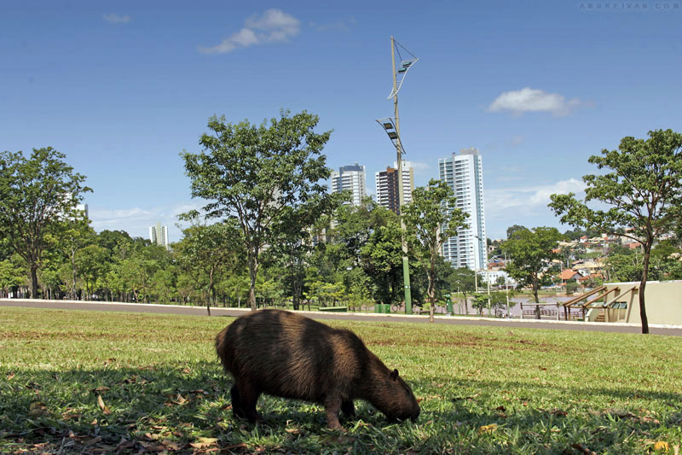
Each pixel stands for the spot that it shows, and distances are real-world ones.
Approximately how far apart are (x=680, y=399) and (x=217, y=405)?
5572 millimetres

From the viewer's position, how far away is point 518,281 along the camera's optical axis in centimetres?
4500

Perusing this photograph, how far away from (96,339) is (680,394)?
34.1ft

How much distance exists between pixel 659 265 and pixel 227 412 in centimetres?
5420

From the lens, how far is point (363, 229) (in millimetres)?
45406

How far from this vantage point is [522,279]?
148 ft

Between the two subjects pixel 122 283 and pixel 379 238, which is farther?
pixel 122 283

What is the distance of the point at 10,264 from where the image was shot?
53094mm

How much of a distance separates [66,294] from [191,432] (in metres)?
71.6

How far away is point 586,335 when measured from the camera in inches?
675

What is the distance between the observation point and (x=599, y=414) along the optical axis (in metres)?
4.90

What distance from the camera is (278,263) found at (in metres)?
27.3

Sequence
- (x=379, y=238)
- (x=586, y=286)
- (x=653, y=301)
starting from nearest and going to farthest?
(x=653, y=301) < (x=379, y=238) < (x=586, y=286)

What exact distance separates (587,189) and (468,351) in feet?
39.1

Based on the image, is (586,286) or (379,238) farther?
(586,286)

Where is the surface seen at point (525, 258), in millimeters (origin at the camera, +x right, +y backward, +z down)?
(15561, -43031, 2587)

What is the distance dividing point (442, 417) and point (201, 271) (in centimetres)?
2942

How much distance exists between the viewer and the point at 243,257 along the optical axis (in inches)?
1107

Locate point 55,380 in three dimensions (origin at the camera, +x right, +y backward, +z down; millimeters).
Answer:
(-2940, -5262, 1573)

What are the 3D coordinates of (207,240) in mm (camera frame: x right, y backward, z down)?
(-6159, -23562, 590)

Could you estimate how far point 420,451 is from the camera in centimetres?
366

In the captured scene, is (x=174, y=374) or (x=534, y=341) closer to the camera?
(x=174, y=374)

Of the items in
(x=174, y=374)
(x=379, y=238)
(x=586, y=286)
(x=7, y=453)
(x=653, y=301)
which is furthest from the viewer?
(x=586, y=286)
